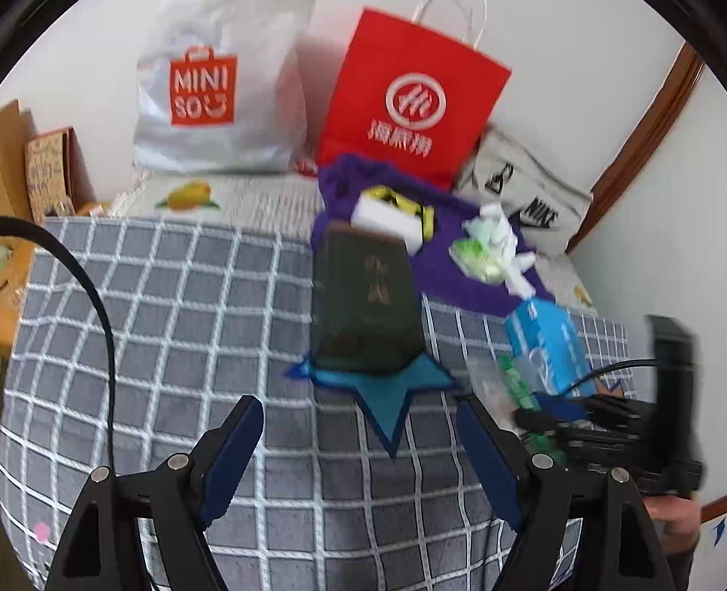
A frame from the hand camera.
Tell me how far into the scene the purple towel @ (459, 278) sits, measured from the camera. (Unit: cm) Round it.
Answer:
32cm.
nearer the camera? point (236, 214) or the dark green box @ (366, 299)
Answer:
The dark green box @ (366, 299).
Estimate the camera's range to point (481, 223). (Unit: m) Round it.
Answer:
0.42m.
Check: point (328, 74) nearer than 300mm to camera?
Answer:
No.
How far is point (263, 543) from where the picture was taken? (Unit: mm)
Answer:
141mm.
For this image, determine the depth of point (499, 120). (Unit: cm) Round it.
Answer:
49cm.
